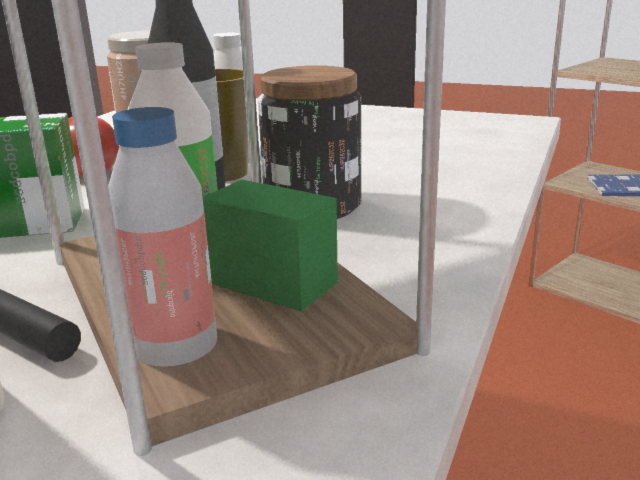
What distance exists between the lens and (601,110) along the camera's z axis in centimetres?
401.7

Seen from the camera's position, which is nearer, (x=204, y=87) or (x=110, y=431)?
(x=110, y=431)

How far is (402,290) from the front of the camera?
1.542ft

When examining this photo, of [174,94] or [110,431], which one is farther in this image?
[174,94]

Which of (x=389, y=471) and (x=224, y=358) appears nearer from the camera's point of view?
(x=389, y=471)

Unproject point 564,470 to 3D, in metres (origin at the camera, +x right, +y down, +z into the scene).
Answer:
(0.489, 0.461, 1.341)

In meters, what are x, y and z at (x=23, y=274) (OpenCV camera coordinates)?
(-0.226, 0.026, 0.511)

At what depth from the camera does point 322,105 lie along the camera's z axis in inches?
21.36

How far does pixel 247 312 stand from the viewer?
41.5 centimetres

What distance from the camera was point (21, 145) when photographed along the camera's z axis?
0.548 metres

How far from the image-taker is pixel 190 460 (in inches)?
12.66

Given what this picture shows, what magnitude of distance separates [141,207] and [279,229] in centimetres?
9.6

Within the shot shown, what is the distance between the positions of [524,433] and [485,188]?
37.72 inches

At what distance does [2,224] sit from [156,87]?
23.3 cm

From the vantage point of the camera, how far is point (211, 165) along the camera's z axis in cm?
46.3

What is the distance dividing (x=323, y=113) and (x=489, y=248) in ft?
0.561

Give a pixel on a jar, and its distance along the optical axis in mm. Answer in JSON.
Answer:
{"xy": [312, 132], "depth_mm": 549}

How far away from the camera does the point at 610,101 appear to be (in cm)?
422.2
